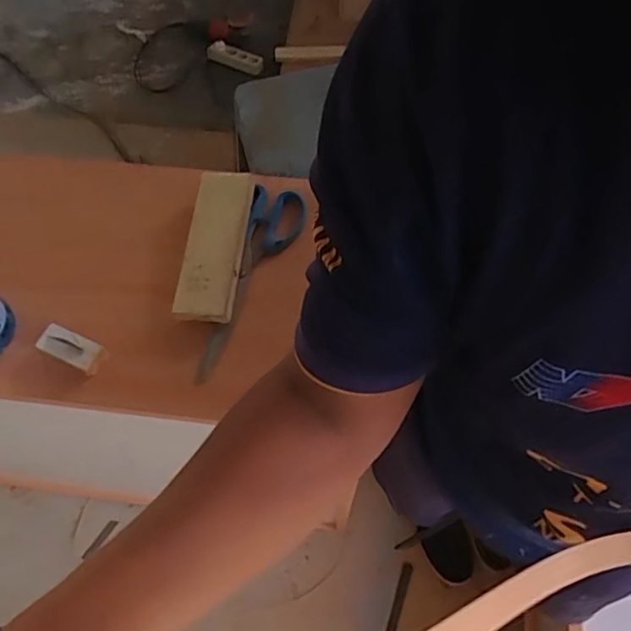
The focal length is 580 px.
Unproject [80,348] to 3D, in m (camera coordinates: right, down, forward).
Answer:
(-0.203, 0.028, 0.502)

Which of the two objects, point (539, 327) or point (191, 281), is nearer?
point (539, 327)

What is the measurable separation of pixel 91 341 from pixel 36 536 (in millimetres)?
1140

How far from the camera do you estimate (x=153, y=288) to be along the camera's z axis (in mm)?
549

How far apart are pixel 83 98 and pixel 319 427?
1.987m

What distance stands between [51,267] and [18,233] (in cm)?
5.5

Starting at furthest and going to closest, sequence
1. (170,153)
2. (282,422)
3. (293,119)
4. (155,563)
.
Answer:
1. (170,153)
2. (293,119)
3. (282,422)
4. (155,563)

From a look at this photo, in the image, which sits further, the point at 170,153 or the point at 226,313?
the point at 170,153

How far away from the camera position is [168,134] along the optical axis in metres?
1.708

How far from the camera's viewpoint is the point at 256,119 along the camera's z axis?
126.5 centimetres

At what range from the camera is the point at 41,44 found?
1997 mm

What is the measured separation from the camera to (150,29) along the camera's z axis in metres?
2.041

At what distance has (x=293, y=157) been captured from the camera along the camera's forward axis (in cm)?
129.0

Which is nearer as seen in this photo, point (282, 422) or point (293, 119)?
point (282, 422)

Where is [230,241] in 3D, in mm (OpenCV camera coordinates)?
(-79, -69, 543)

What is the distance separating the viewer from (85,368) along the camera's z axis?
50.5 centimetres

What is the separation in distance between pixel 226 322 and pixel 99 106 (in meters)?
1.668

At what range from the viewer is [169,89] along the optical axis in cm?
196.0

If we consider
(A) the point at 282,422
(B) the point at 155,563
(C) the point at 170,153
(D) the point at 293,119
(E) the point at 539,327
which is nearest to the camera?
(E) the point at 539,327

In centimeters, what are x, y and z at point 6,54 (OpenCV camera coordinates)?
(-104.5, -88.2, 196.4)

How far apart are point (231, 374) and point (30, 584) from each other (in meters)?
1.254

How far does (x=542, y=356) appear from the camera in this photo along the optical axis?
238 millimetres

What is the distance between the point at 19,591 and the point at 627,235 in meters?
1.611
